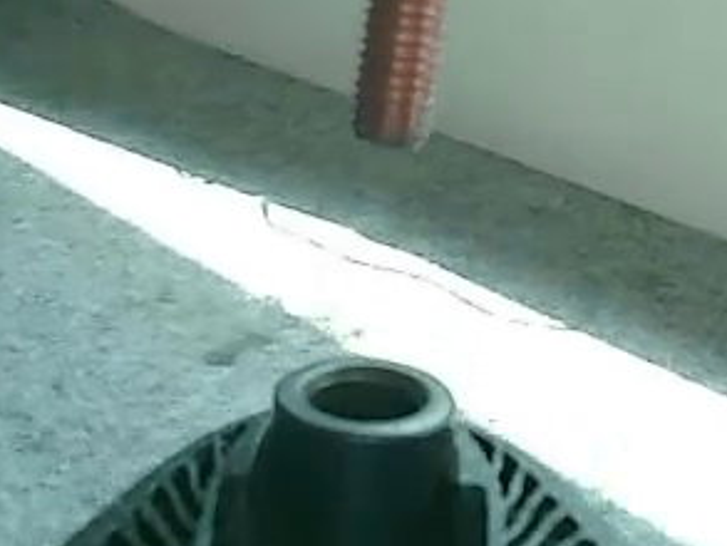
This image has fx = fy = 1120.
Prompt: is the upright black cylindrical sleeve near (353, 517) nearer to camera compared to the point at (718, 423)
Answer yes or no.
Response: Yes.

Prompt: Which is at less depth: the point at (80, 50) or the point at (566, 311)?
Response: The point at (566, 311).

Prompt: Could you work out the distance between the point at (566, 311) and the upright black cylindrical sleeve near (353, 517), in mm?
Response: Roughly 329 millimeters.

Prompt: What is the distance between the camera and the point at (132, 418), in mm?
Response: Roughly 353 millimeters.

